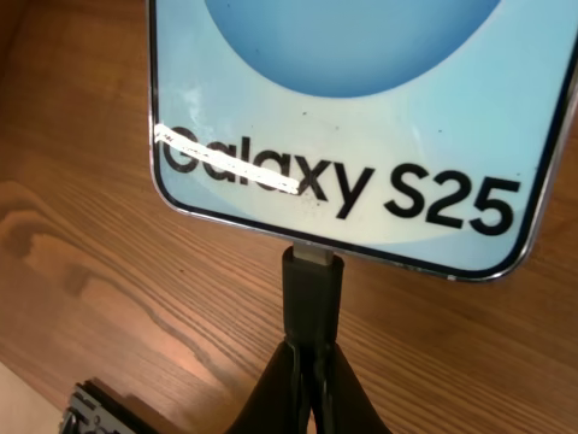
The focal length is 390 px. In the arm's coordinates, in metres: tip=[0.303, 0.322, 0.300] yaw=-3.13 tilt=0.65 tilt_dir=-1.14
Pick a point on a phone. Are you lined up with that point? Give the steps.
Phone: at (397, 100)
Where the gripper would land if it went straight down: (403, 297)
Offset right in the picture ≈ 0.026 m
Offset up in the picture ≈ 0.047 m
Picture right, in the arm's axes = (cos(yaw), sin(yaw)) = (cos(-3.13), sin(-3.13)) = (-1.000, -0.012)
Picture up, in the arm's axes = (-sin(yaw), cos(yaw)) = (0.012, -1.000)
Move = offset right · picture right + offset up · picture up = 0.026 · (-1.000, -0.012) + 0.047 · (0.012, -1.000) = (-0.025, -0.047) m
Target = tip + move = (0.303, 0.322) + (-0.025, -0.047) = (0.278, 0.275) m
Distance to move = √((-0.025)² + (-0.047)²) = 0.053 m
Lined up (within 0.02 m)? 0.053 ≥ 0.02, so no
